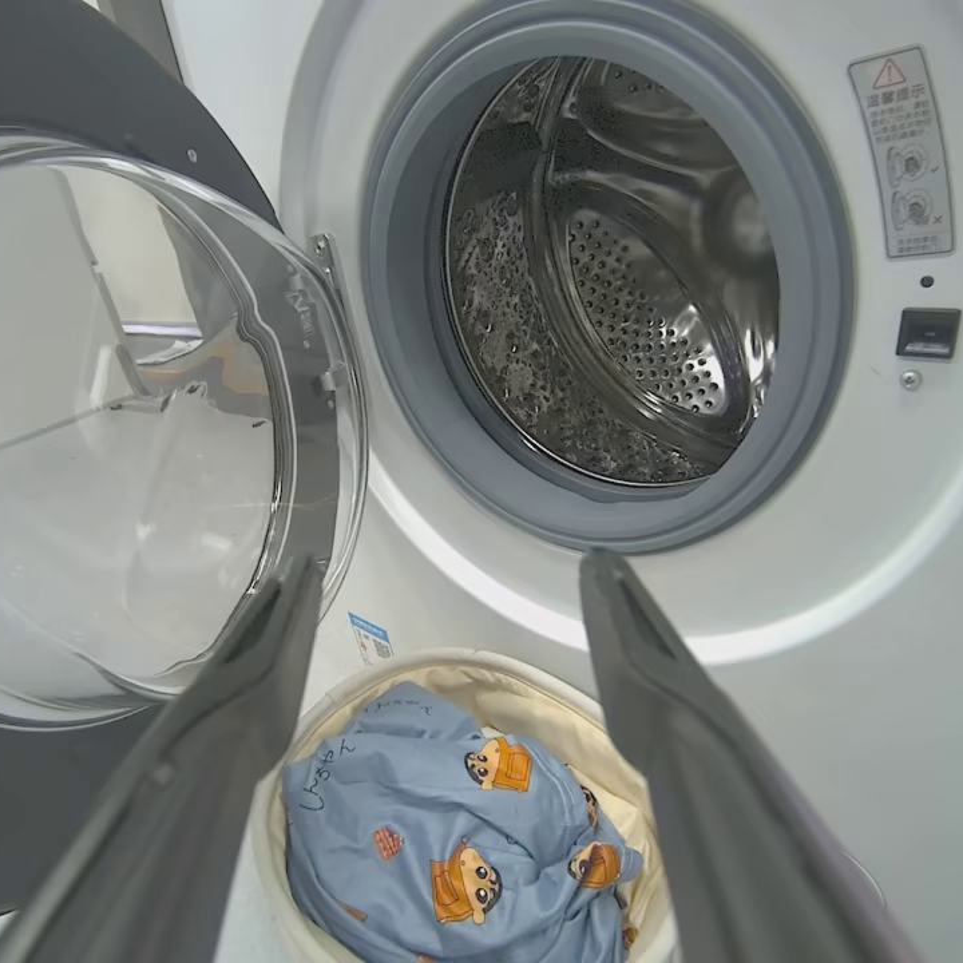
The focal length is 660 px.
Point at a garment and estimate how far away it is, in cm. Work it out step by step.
Location: (462, 858)
Opposite edges: (288, 823), (611, 823)
Size in the image = 611 - 288 = 323 px
Real size ~ 21.2 cm
Depth = focal length * real size / size in the image = 660 * 21.2 / 323 = 43.3 cm
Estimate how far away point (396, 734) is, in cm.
47.5
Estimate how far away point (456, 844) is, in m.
0.413
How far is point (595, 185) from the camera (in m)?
0.701
